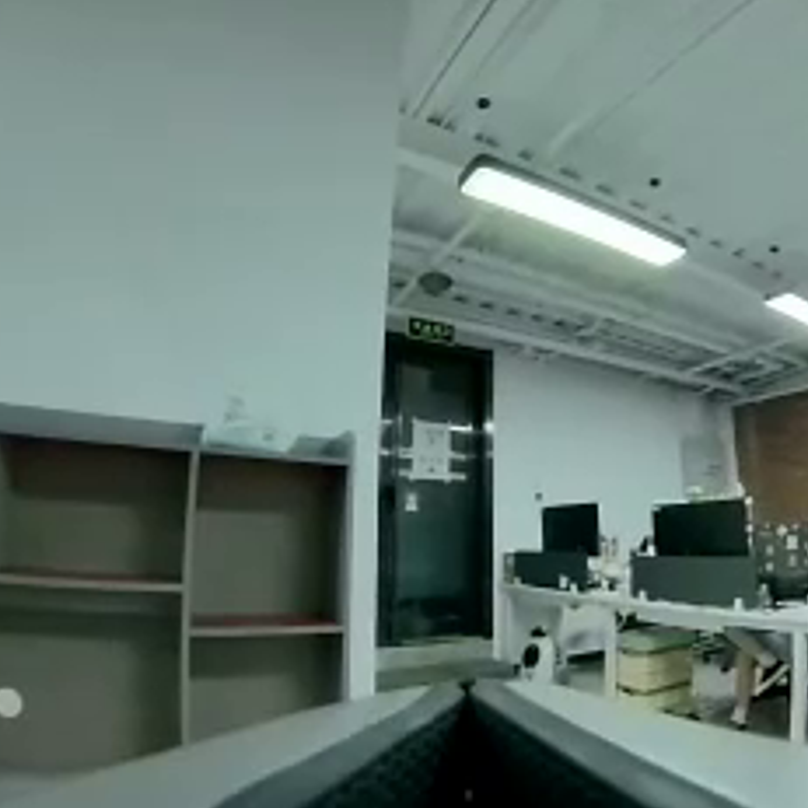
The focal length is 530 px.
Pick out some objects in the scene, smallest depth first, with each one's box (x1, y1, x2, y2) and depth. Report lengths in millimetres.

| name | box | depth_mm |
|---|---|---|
| ceiling light | [462, 157, 686, 266] | 1889 |
| black computer monitor | [654, 500, 752, 556] | 2480 |
| black computer monitor | [542, 504, 602, 556] | 3489 |
| black door | [378, 336, 493, 647] | 4076 |

